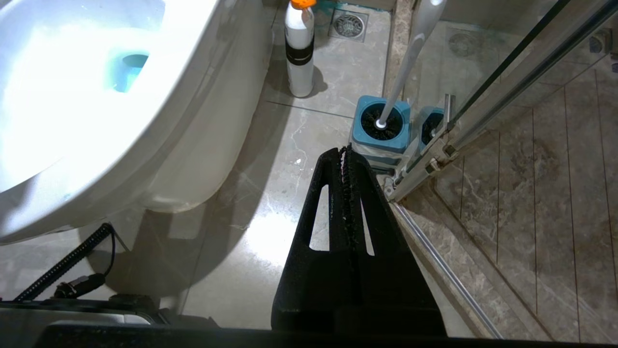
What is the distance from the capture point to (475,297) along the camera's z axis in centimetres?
59.8

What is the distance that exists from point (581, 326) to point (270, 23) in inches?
38.98

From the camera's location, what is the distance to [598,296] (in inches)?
24.92

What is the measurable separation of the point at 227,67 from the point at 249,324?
500mm

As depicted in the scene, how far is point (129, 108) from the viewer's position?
0.311 m

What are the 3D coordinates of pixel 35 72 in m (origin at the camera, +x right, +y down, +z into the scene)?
(-0.414, -0.159, 0.464)

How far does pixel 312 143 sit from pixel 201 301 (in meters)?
0.423

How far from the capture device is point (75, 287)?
0.493 m

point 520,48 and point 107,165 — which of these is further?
point 107,165

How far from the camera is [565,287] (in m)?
0.638

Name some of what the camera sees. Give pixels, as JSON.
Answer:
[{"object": "toilet brush", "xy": [403, 72]}]

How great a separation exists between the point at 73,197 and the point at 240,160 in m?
0.459

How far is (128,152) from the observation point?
299 millimetres

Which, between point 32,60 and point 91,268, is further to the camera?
point 91,268

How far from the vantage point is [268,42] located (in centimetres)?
80.0

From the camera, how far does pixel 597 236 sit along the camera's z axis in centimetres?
67.0

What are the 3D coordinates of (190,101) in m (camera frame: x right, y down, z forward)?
(-0.149, -0.095, 0.390)

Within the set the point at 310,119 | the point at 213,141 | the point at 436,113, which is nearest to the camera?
the point at 436,113
